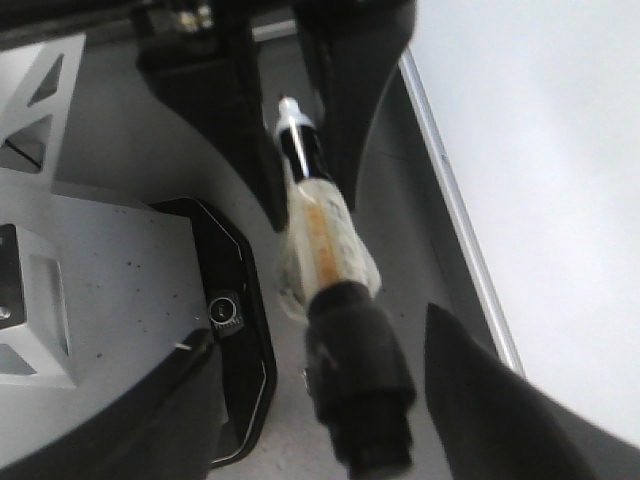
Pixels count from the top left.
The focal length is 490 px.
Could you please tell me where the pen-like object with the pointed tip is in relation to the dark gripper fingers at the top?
It is between the dark gripper fingers.
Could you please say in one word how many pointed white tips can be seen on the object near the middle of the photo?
One
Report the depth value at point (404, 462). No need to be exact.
approximately 0.09 m
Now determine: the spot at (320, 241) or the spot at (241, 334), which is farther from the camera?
the spot at (241, 334)
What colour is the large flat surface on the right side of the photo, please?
White
